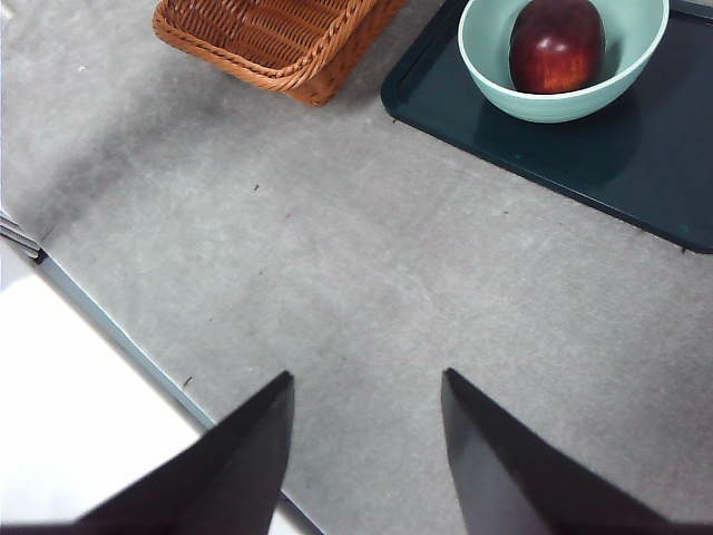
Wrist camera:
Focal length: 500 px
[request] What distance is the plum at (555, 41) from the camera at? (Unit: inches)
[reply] 12 in
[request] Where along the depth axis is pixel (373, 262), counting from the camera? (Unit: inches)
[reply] 14 in
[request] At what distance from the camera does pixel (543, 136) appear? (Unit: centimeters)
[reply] 34 cm
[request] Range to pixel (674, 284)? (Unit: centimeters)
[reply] 29 cm
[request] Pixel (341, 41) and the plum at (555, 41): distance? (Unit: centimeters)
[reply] 14 cm
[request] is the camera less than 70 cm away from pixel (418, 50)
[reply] yes
